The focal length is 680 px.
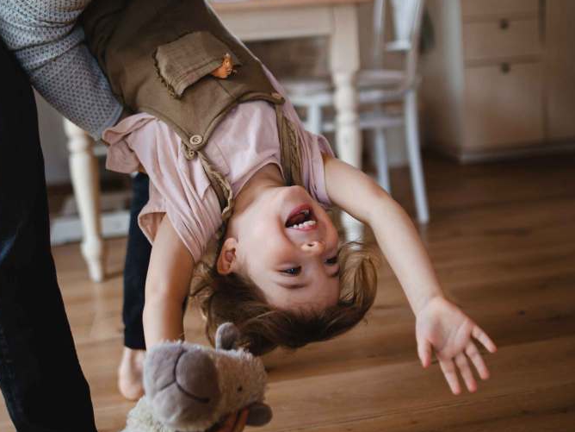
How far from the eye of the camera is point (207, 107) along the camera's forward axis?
94 cm

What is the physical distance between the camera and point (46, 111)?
11.6 feet

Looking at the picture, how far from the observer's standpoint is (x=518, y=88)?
10.9 feet

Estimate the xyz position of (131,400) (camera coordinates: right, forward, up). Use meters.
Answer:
(-0.29, 1.29, -0.34)

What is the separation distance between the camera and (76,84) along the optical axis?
94 cm

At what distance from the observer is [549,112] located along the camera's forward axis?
338 cm

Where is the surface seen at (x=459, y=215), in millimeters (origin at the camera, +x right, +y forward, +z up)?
(620, 2440, 4)

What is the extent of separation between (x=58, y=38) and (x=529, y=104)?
2906 mm

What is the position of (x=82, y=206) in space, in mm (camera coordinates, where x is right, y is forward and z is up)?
(-595, 1977, 29)

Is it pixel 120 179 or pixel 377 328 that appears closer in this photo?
pixel 377 328

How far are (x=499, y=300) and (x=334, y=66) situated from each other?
0.89m

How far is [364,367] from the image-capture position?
135 centimetres

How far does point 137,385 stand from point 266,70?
635 mm

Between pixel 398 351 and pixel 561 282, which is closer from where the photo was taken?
pixel 398 351

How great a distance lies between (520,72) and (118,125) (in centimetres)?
276

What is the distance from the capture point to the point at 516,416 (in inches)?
44.2

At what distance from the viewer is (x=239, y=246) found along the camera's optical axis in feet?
3.15

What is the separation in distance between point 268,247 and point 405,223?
186 millimetres

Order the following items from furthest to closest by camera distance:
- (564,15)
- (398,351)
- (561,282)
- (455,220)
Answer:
(564,15)
(455,220)
(561,282)
(398,351)

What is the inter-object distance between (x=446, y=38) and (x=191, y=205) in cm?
273

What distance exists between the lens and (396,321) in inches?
61.8

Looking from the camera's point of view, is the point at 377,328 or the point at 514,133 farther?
the point at 514,133

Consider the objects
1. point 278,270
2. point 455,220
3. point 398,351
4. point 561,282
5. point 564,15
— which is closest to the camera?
point 278,270
